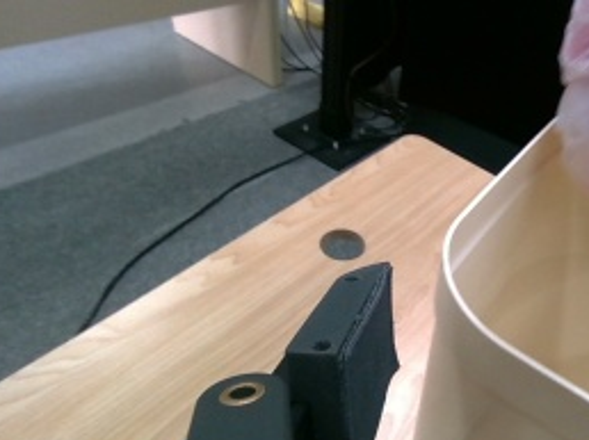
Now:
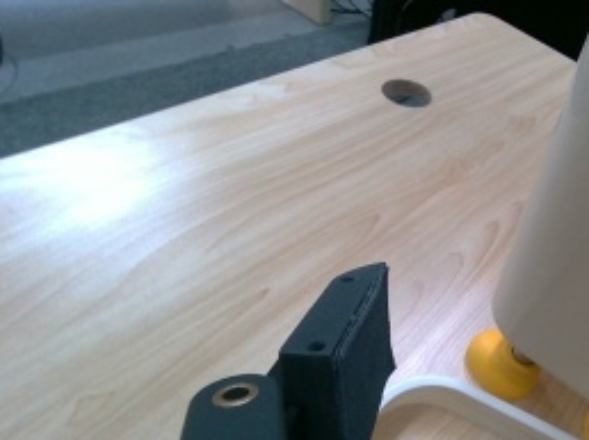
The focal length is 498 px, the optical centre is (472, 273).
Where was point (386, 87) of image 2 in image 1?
[324, 241]
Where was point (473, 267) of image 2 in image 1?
[402, 426]
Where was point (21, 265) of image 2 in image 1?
out of view
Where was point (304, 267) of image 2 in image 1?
out of view
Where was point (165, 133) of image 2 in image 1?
[131, 331]
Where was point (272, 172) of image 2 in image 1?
[227, 356]
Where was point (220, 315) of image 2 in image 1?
out of view
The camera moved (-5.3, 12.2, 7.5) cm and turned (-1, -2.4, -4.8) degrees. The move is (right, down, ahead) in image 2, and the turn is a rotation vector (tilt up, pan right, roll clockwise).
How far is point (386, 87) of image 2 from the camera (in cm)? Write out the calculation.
Same point in image 1: (324, 241)
Lens distortion: small
Without the rotation = (324, 241) rotated by (1, 2.4, 4.8) degrees = (350, 221)
Disparity in y = 221 - 87 = 134 px
Pixels from centre = 221 - 273 = -52 px
Depth = (focal length * move down - pixels from centre * move ahead) / disparity = (498 * 12.2 - (-52) * 7.5) / 134 = (6075.6 - (-390)) / 134 = 6465.6 / 134 = 48.3 cm
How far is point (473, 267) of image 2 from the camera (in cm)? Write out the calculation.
Same point in image 1: (402, 426)
Lens distortion: small
Without the rotation = (402, 426) rotated by (1, 2.4, 4.8) degrees = (411, 410)
Disparity in y = 410 - 267 = 143 px
Pixels from centre = 410 - 273 = 137 px
Depth = (focal length * move down - pixels from centre * move ahead) / disparity = (498 * 12.2 - 137 * 7.5) / 143 = (6075.6 - 1027.5) / 143 = 5048.1 / 143 = 35.3 cm
